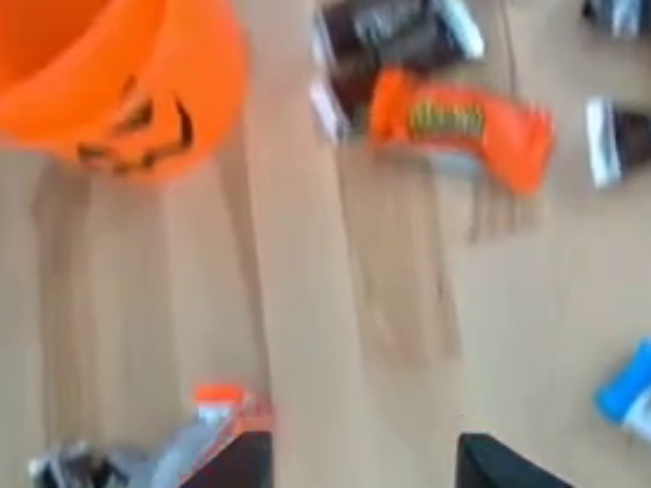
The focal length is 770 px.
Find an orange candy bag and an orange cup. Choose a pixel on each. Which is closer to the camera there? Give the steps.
Orange candy bag: at (432, 114), depth ≈ 32.6 cm
Orange cup: at (53, 34), depth ≈ 40.8 cm
Comparison: 32.6 < 40.8
Answer: orange candy bag
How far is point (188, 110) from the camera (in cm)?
34.8
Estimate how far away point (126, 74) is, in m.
0.297
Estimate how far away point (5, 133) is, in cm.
30.2
